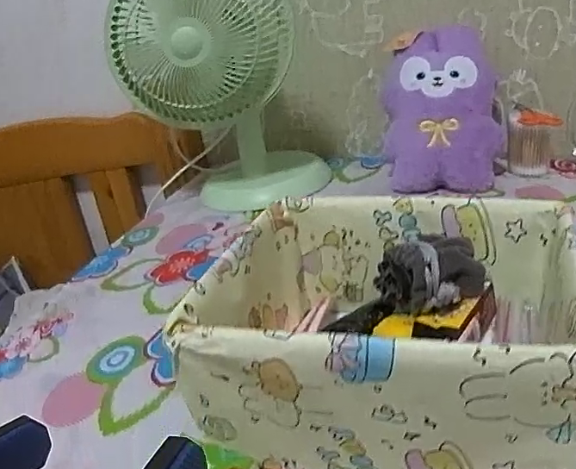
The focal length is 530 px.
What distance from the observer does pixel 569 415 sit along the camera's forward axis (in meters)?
0.187

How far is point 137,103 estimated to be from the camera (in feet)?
1.944

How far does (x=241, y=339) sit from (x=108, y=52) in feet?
1.521

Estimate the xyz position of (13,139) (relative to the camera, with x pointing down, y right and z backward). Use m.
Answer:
(-0.196, -0.546, -0.934)

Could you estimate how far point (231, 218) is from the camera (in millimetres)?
629

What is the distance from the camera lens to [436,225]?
32.8 cm

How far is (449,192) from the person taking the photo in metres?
0.589

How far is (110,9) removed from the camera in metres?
0.535

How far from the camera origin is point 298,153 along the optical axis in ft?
2.429

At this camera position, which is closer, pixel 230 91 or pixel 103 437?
pixel 103 437

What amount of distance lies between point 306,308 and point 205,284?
12.0cm

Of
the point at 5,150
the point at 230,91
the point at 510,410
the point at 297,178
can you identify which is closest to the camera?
the point at 510,410

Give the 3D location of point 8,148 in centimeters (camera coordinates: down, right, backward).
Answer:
(-18.1, -56.6, -94.9)

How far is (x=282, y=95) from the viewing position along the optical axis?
0.762 metres

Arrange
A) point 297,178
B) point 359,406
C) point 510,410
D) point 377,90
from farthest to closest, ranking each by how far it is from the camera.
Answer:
point 377,90
point 297,178
point 359,406
point 510,410

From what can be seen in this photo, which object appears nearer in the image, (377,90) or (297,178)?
(297,178)

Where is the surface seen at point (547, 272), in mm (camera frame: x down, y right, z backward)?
(21, 157, -296)

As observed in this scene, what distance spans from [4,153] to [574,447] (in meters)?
1.071

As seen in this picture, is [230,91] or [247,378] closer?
[247,378]

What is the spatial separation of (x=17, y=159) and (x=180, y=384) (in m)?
0.883

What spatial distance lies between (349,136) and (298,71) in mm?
121

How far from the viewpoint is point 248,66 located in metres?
0.538

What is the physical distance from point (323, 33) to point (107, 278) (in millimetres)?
427
